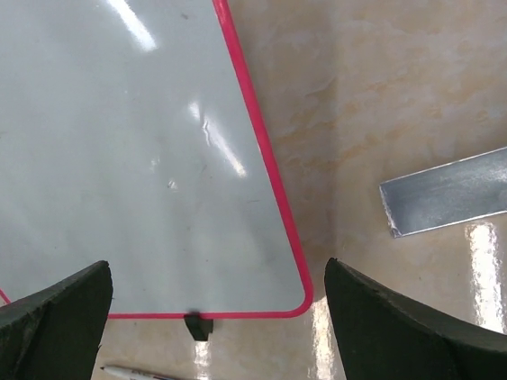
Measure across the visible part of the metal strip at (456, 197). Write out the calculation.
Actual size ≈ 3.5 cm
Endpoints: (447, 164), (463, 220)
Apparent size = sqrt((463 - 447)^2 + (220 - 164)^2) = 58 px
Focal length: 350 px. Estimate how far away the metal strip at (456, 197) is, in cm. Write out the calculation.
Depth = focal length * actual size / apparent size = 350 * 3.5 / 58 = 21.1 cm
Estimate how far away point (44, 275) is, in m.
0.347
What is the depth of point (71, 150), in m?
0.248
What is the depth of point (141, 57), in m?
0.198
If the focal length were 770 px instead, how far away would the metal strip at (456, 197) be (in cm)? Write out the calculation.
Depth = focal length * actual size / apparent size = 770 * 3.5 / 58 = 46.5 cm
